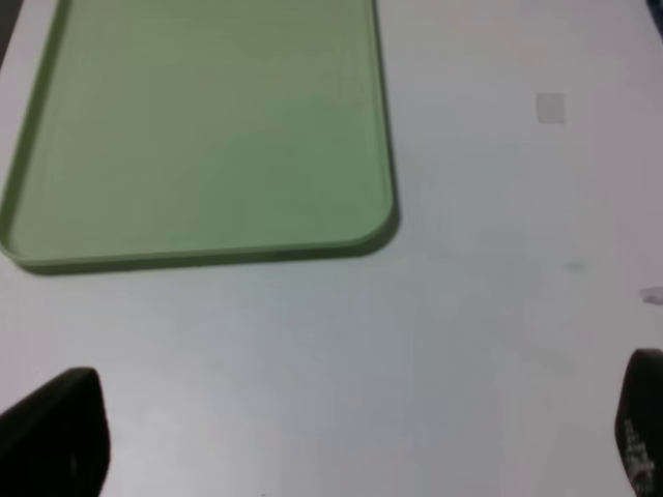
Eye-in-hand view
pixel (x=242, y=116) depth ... 48.1 cm
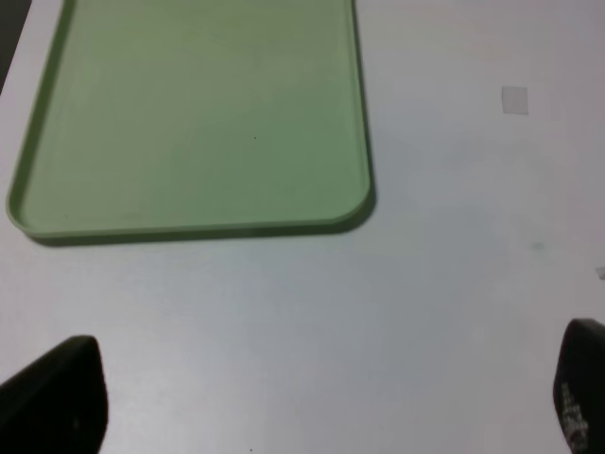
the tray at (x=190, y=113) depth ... 47.9 cm
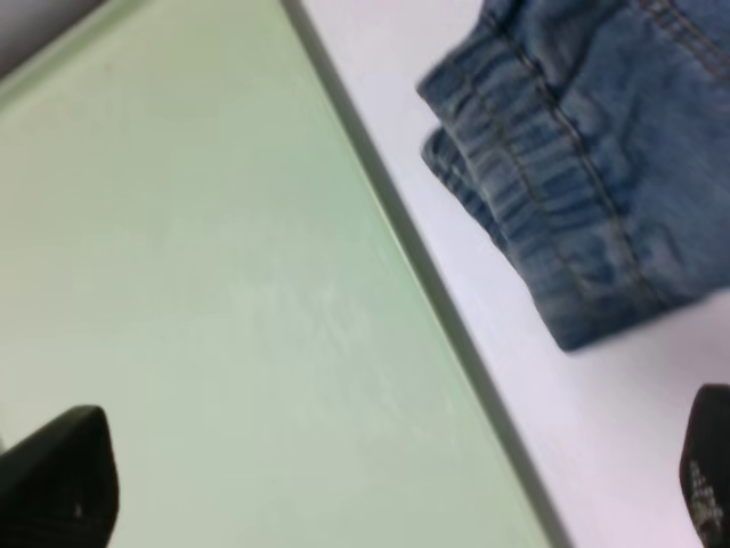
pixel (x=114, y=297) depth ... 37.4 cm
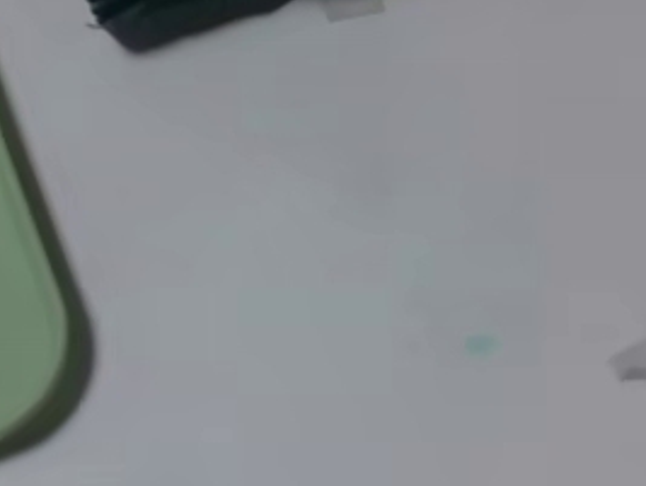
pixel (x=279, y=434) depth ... 42.4 cm
